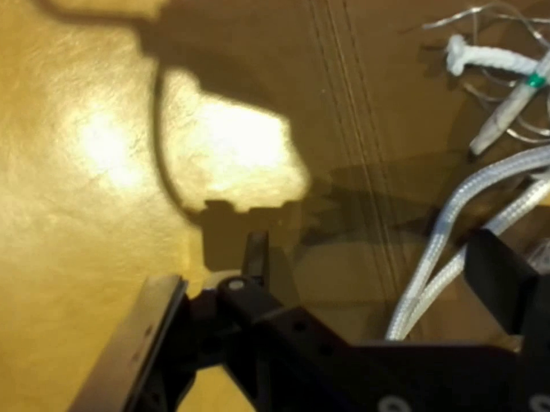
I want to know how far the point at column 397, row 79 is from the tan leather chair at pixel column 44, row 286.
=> approximately 17.7 centimeters
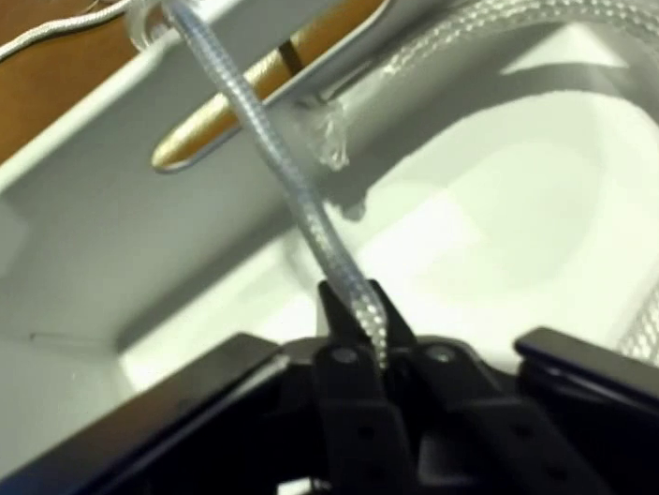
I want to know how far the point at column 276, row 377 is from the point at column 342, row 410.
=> approximately 1.9 centimeters
